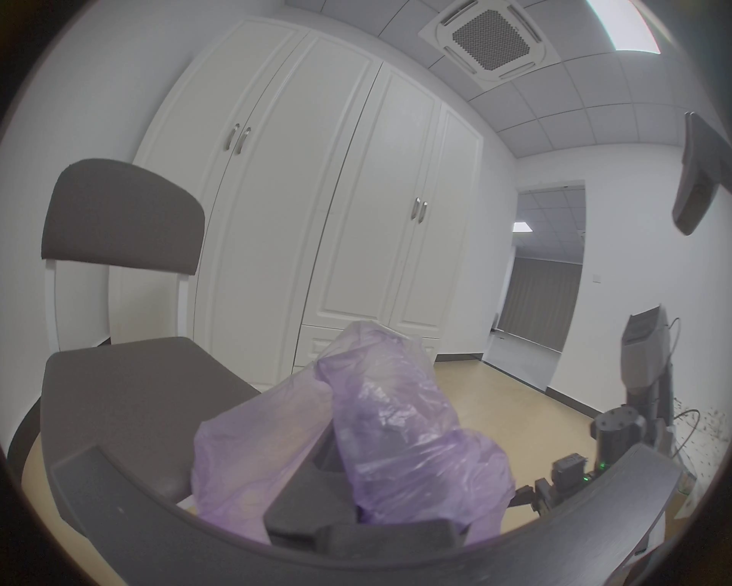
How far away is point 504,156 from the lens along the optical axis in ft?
6.23

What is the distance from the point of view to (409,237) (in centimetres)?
87.5

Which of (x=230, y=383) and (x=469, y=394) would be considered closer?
(x=230, y=383)

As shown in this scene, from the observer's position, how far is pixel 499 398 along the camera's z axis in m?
1.34

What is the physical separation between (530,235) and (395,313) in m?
5.52

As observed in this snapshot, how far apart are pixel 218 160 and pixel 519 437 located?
199.7 cm

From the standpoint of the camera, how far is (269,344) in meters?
0.70

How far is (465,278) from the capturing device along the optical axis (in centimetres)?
189.7

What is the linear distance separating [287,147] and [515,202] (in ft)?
9.40

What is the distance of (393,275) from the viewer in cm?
87.8

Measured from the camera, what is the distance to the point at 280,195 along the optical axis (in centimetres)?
61.6

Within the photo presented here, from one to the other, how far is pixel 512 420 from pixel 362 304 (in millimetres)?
1345

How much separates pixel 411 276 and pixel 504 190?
87.11 inches

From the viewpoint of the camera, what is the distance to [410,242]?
88.1cm

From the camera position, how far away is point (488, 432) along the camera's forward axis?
893 mm

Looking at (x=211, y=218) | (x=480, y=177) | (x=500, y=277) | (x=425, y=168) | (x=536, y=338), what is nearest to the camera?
(x=211, y=218)

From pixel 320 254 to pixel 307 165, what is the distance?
0.34 m

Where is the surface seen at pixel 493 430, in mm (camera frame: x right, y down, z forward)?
(777, 829, 921)

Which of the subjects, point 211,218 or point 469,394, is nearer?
point 211,218

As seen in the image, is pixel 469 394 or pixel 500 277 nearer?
pixel 469 394

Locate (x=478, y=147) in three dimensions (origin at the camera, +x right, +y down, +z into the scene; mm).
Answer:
(709, -928, 960)

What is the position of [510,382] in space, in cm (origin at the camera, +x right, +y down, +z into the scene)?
(155.2, 95.4, 171.8)

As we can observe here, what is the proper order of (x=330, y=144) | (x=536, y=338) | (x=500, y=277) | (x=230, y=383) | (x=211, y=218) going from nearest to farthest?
1. (x=230, y=383)
2. (x=211, y=218)
3. (x=330, y=144)
4. (x=500, y=277)
5. (x=536, y=338)
